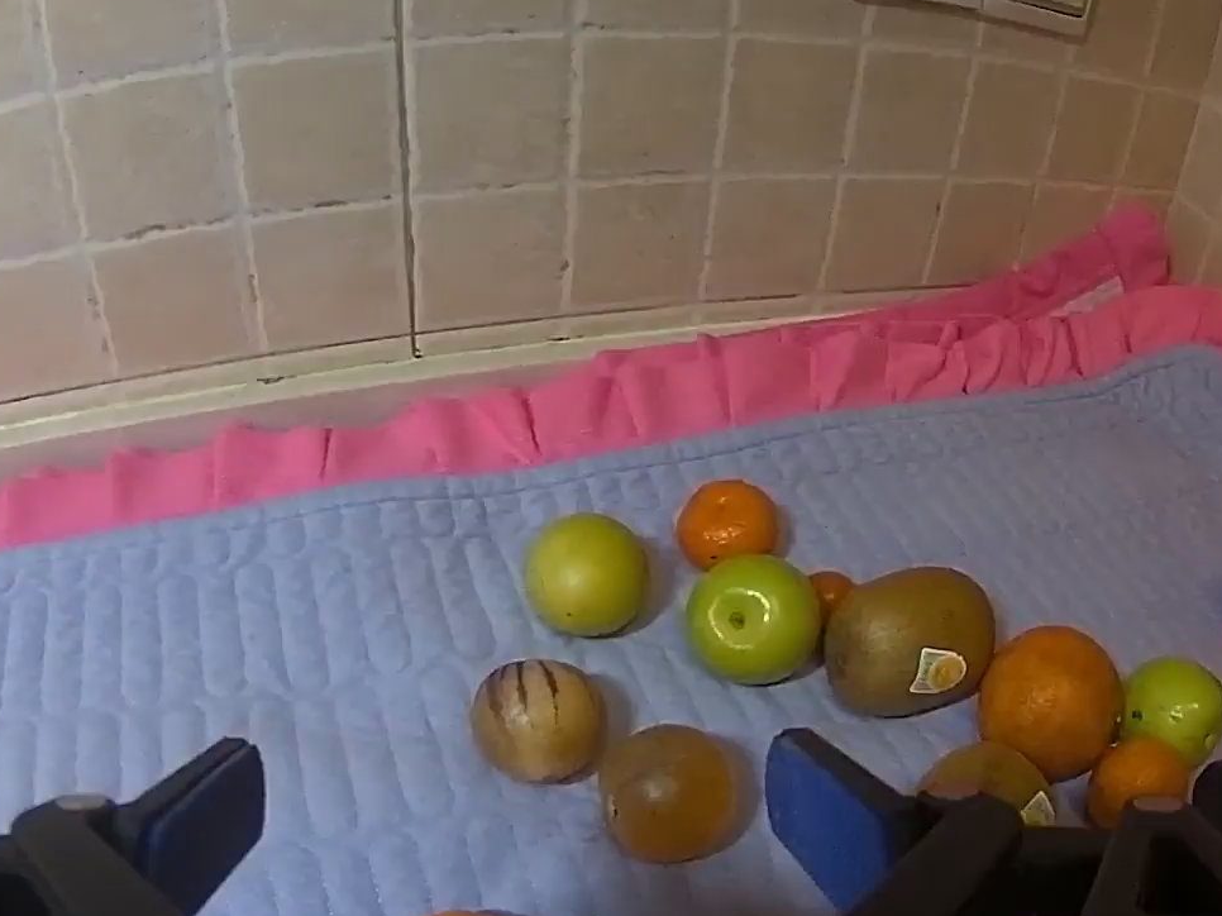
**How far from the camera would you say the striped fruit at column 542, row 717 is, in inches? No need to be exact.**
approximately 11in

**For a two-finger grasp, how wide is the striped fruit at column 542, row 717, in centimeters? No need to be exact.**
approximately 4cm

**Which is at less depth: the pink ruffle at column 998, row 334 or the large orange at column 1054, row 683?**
the large orange

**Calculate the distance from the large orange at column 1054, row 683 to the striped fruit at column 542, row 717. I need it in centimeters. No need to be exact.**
approximately 18cm

